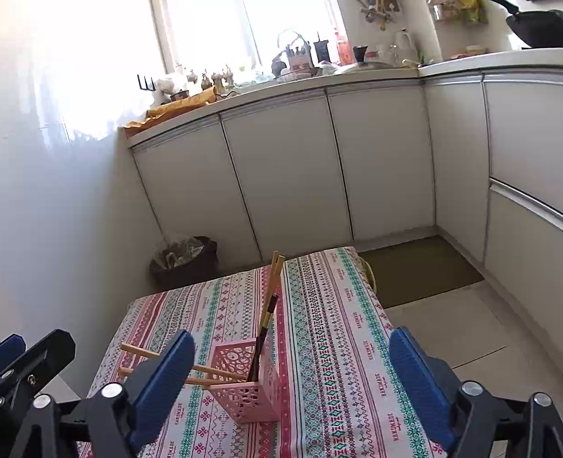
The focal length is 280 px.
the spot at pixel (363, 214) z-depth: 44.3 inches
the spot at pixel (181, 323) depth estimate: 21.8 inches
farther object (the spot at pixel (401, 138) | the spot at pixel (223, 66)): the spot at pixel (223, 66)
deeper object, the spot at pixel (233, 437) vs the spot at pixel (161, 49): the spot at pixel (161, 49)
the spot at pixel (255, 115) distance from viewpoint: 38.3 inches
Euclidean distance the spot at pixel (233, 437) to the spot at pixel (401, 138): 43.0 inches
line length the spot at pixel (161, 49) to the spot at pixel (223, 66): 18.5 inches
